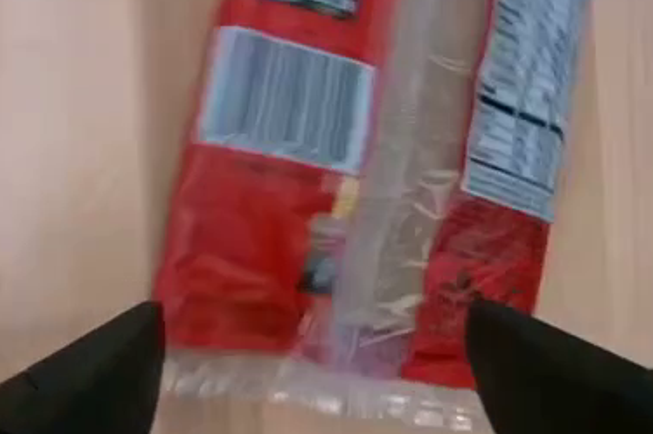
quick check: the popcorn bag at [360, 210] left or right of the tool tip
right
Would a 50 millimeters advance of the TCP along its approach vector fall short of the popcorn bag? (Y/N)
N
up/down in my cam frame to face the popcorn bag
up
